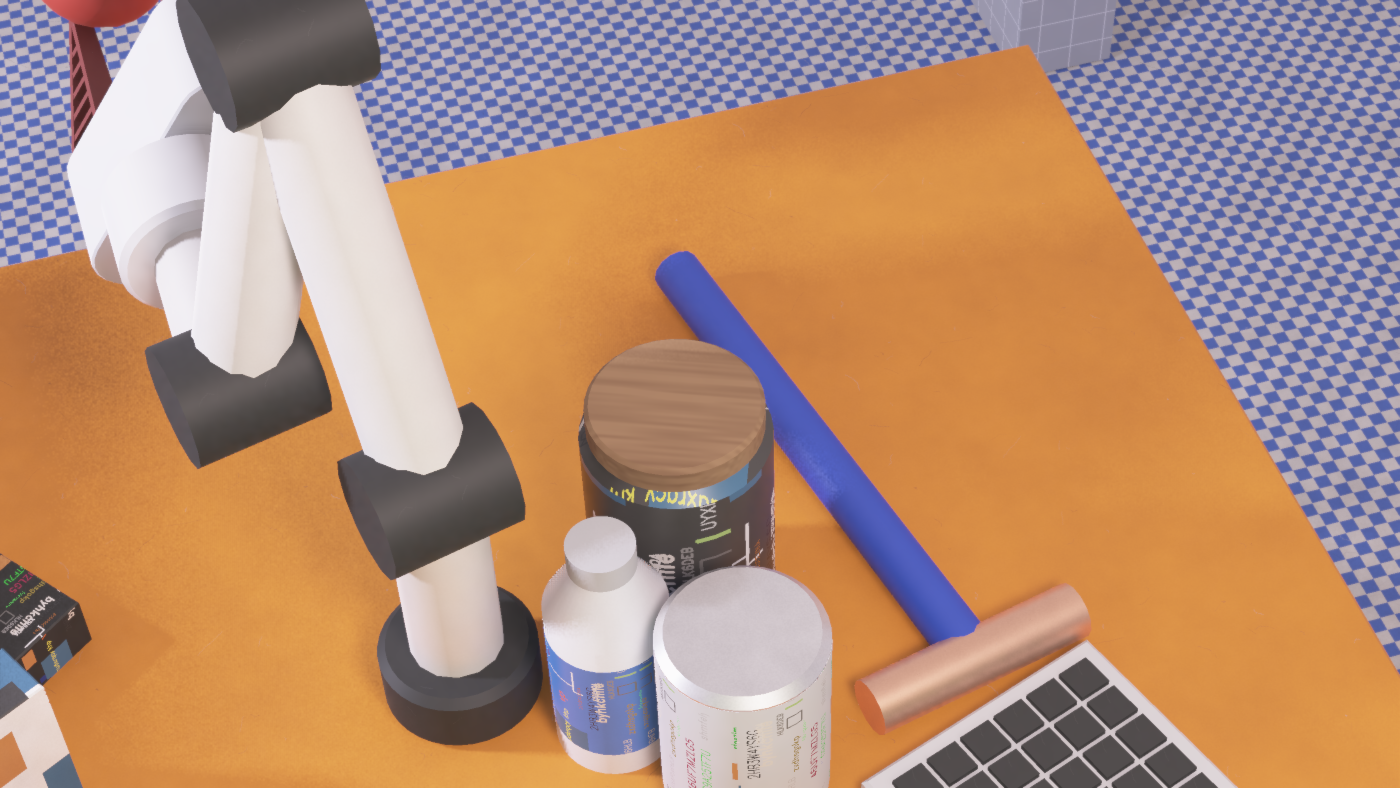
Given the hammer seen at x=881, y=537 and the can seen at x=744, y=682, the farther one from the lens is the hammer.
Seen from the camera, the point at x=791, y=40 lies at a depth of 258.9 centimetres.
The range from the camera to the point at x=138, y=158 is 107.6 centimetres.
The bottle seen at x=604, y=648 is at a depth of 103.6 centimetres.
Straight-line distance, the hammer seen at x=881, y=537 to the can seen at x=744, y=682: 17.7 centimetres.
